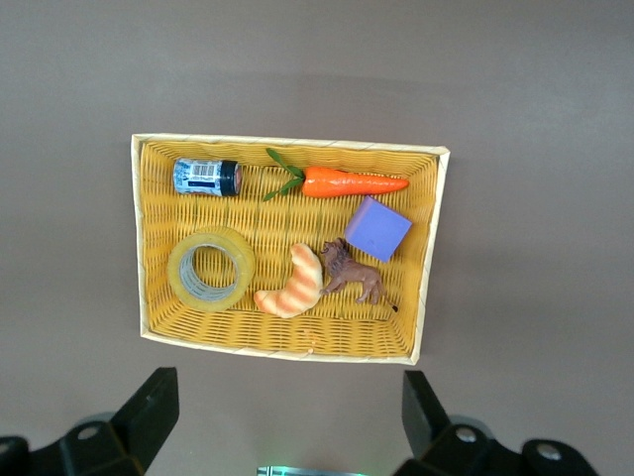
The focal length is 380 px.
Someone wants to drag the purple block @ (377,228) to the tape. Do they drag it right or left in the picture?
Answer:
Left
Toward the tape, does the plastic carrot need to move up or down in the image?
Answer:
Down
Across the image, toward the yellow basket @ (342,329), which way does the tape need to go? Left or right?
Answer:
Right
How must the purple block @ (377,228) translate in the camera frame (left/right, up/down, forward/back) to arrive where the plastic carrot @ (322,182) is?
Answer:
Left: 7.0 cm; up: 6.0 cm; forward: 1.6 cm
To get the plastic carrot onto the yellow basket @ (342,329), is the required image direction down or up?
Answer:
Down
